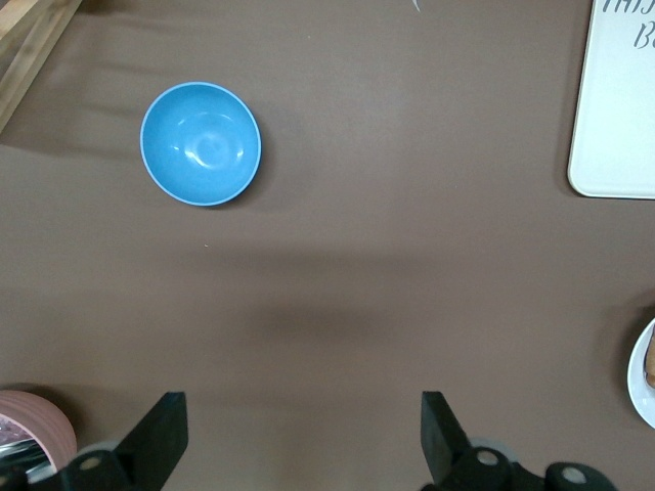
> What is the depth value of point (77, 138)?
1. 19.2 in
2. 9.3 in
3. 2.2 in
4. 4.5 in
1
> What is the depth value of point (28, 437)?
1. 21.2 in
2. 9.8 in
3. 4.5 in
4. 2.1 in
1
> What is the depth value of point (185, 471)?
1. 80.4 in
2. 42.8 in
3. 12.1 in
4. 22.8 in
4
> What is the depth value of point (543, 246)?
1. 33.1 in
2. 20.5 in
2
> What is the depth value of point (256, 428)?
1. 22.3 in
2. 13.0 in
1
